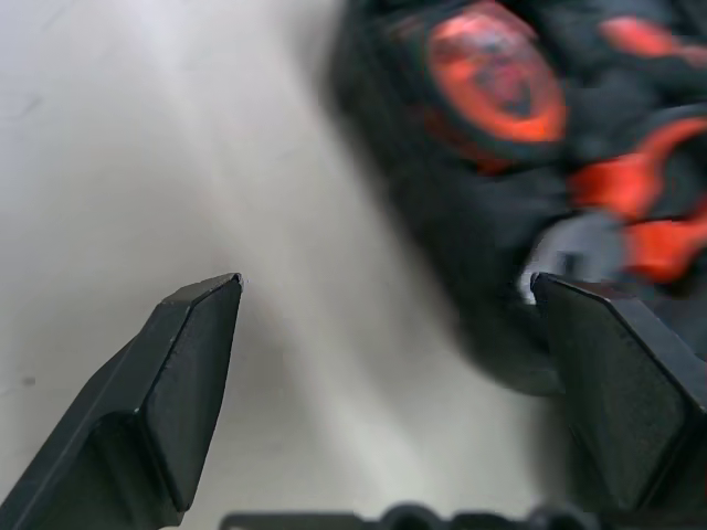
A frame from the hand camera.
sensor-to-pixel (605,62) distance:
5.7 inches
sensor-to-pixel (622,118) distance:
5.5 inches
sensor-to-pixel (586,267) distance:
4.6 inches
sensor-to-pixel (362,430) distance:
4.6 inches
